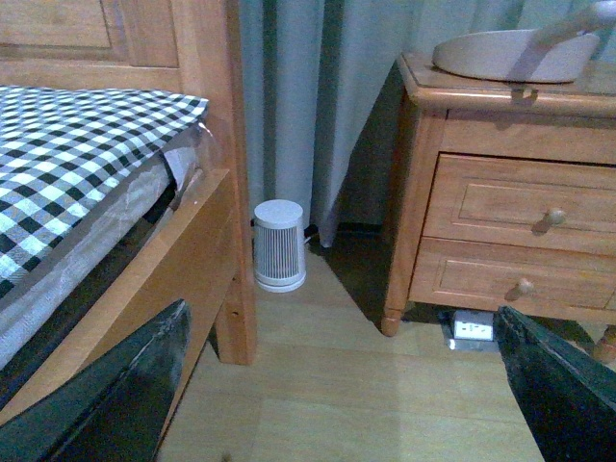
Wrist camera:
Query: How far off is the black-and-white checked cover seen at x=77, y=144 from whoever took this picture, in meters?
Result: 0.283 m
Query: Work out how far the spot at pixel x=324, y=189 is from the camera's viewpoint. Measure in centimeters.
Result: 98.2 cm
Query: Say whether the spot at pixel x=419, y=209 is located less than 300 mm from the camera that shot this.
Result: no
